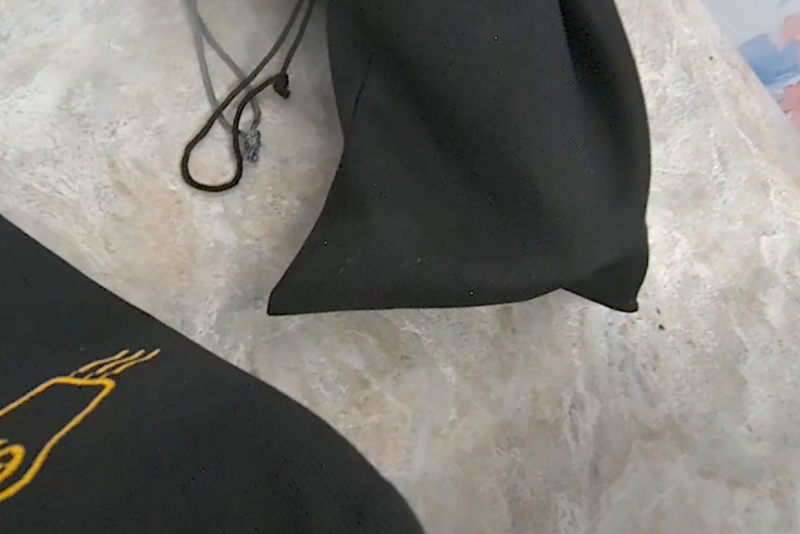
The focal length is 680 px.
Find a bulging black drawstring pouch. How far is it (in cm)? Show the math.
Position in the image: (493, 172)
Edges: (336, 100), (642, 100)
Apparent span = 642 - 336 = 306 px
Real span ≈ 13.7 cm
Distance from the camera = focal length × real span / apparent span = 680 × 13.7 / 306 = 30.4 cm
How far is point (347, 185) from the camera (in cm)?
30.3
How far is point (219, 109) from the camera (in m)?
0.357
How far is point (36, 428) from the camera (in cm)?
21.3
